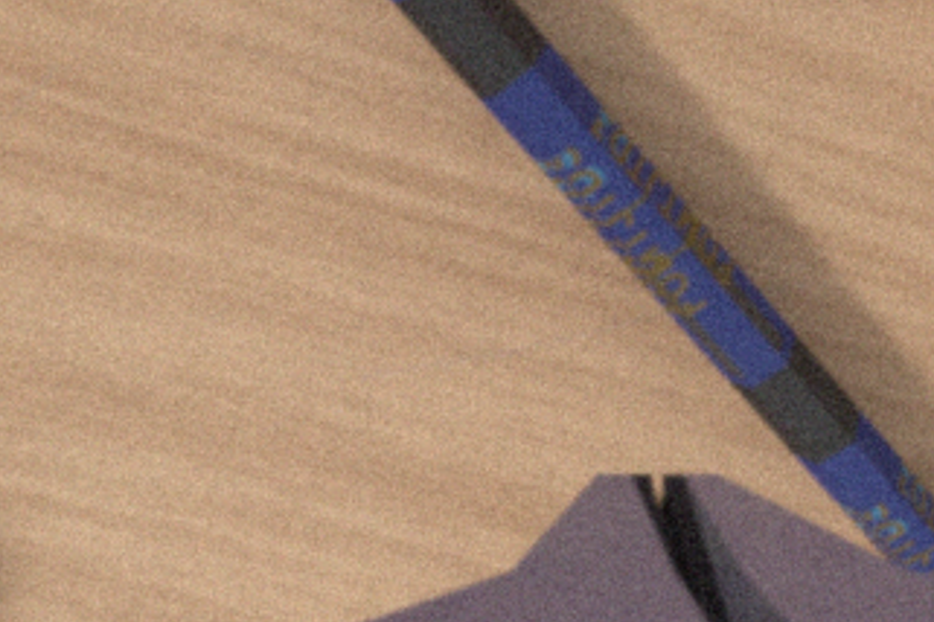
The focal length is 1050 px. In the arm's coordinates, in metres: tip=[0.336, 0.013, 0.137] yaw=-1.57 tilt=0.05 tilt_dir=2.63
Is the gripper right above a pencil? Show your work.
Pencil: at (603, 175)
Spot straight below the gripper: (615, 300)
Offset right in the picture ≈ -0.003 m
Offset up in the picture ≈ 0.022 m
Picture right, in the arm's axes = (cos(yaw), sin(yaw)) = (cos(-1.57), sin(-1.57)) = (0.001, -1.000)
Picture up, in the arm's axes = (-sin(yaw), cos(yaw)) = (1.000, 0.001)
Move = offset right × picture right + offset up × picture up = -0.003 × (0.001, -1.000) + 0.022 × (1.000, 0.001) = (0.022, 0.003) m
New position = tip + move = (0.336, 0.013) + (0.022, 0.003) = (0.358, 0.016) m
Distance to move = √(0.022² + 0.003²) = 0.022 m
Lined up (within 0.02 m)? 0.022 ≥ 0.02, so no
